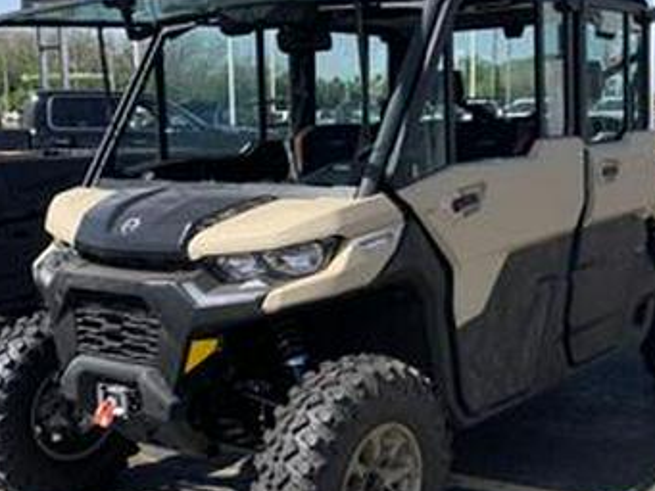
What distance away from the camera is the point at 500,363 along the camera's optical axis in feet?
16.1

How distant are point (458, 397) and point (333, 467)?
1.00m

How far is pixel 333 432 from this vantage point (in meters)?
3.87

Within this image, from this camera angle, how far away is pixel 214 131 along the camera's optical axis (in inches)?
225

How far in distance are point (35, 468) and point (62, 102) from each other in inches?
224

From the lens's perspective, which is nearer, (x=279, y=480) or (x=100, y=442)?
(x=279, y=480)

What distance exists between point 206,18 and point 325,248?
5.87 ft

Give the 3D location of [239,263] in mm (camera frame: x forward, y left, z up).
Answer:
(4031, 290, -60)

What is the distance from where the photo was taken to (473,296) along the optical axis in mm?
4672

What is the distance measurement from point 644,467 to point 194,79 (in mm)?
2685

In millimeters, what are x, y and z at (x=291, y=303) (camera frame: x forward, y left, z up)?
(3941, 117, -189)

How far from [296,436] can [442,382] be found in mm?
922

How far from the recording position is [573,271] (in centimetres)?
534

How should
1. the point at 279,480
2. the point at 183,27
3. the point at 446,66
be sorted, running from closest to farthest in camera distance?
the point at 279,480 < the point at 446,66 < the point at 183,27

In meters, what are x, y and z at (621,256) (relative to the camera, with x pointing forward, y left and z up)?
(5.78, -1.40, -0.05)

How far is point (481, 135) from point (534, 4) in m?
0.60

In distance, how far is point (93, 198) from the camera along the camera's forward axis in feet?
16.2

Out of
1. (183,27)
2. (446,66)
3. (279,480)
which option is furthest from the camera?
(183,27)

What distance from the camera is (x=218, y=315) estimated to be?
3.99 m

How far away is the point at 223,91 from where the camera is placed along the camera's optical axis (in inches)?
223

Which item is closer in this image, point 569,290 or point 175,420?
point 175,420

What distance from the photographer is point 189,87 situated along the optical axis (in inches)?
221

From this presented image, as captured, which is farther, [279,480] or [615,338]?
[615,338]
